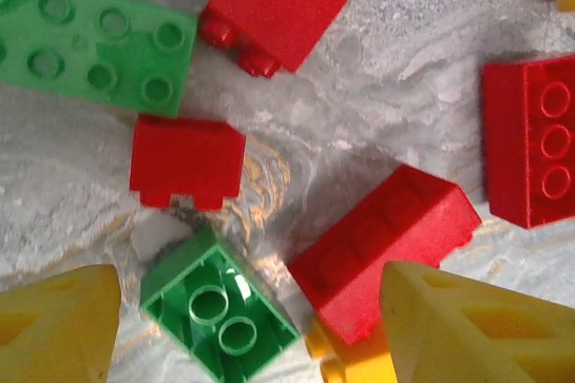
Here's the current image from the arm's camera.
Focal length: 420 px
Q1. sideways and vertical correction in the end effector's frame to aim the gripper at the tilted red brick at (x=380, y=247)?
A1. right 44 mm and down 23 mm

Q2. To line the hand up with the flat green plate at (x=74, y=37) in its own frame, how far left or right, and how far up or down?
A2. left 49 mm and up 45 mm

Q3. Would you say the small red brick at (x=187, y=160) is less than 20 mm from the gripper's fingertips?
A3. nope

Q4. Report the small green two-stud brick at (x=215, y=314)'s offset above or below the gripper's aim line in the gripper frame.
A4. down 42 mm

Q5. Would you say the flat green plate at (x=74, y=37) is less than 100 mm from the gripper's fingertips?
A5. yep

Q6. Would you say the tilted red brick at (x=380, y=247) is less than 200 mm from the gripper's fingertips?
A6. yep

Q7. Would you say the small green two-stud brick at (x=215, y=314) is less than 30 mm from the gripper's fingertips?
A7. nope

